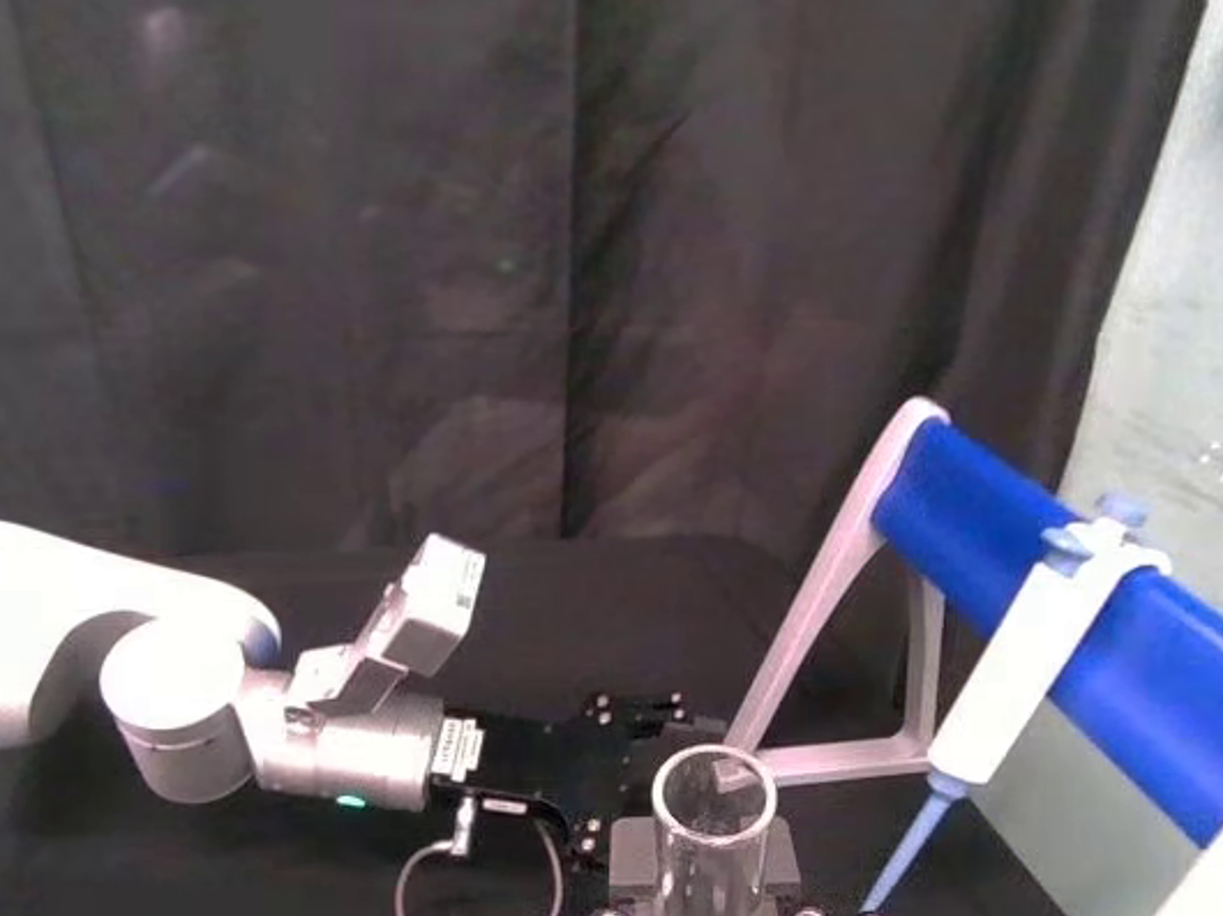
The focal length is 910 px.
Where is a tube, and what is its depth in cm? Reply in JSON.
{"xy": [711, 790], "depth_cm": 14.2}
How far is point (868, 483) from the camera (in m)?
0.53
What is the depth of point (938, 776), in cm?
40.6
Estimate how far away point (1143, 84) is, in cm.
65.0
